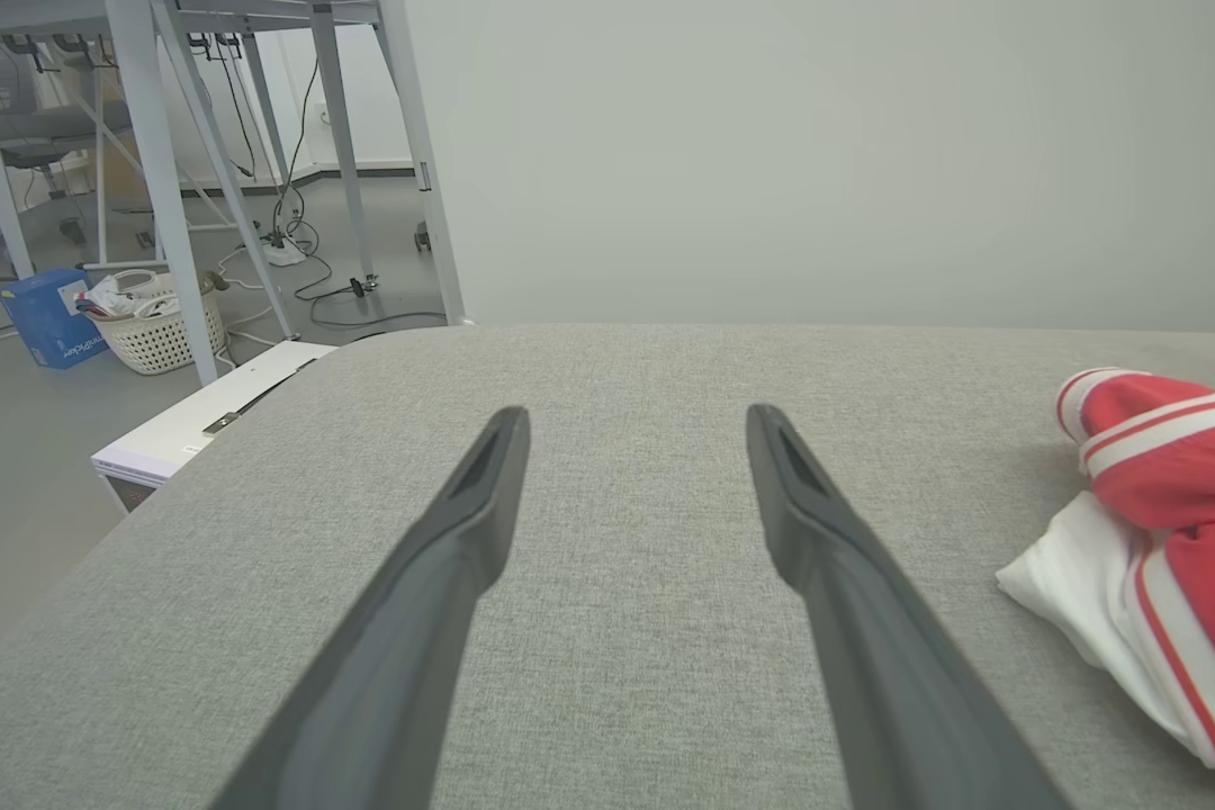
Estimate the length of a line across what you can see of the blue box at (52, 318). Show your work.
Real span ≈ 22.2 cm
Opposite edges: (37, 273), (69, 366)
Apparent span = √((69 - 37)² + (366 - 273)²) = 98 px
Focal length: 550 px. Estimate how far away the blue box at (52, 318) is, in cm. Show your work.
Distance = focal length × real span / apparent span = 550 × 22.2 / 98 = 124.6 cm
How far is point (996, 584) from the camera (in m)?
0.230
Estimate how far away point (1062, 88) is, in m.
0.530
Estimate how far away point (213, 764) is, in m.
0.190
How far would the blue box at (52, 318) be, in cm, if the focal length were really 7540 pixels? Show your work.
Distance = focal length × real span / apparent span = 7540 × 22.2 / 98 = 1708.0 cm
